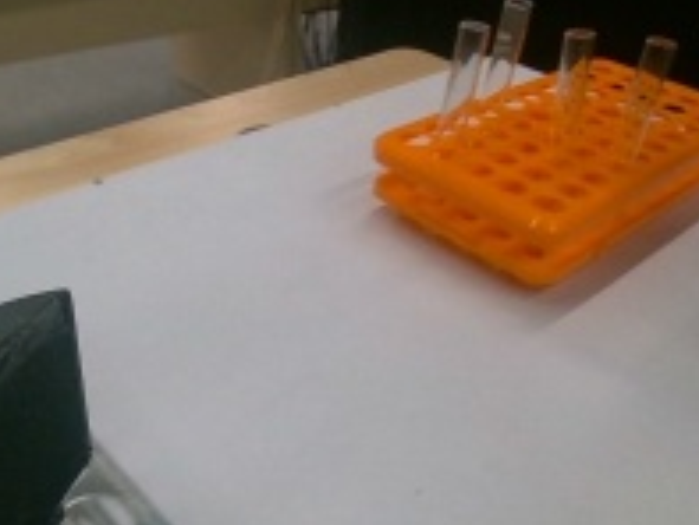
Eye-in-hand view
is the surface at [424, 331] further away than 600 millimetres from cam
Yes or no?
no
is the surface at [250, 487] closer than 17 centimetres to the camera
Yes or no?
no
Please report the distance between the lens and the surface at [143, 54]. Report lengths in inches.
96.1 inches
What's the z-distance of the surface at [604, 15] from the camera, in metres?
1.197 metres
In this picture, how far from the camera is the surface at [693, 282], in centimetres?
41.6 centimetres
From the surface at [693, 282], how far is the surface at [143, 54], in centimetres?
228.4 centimetres
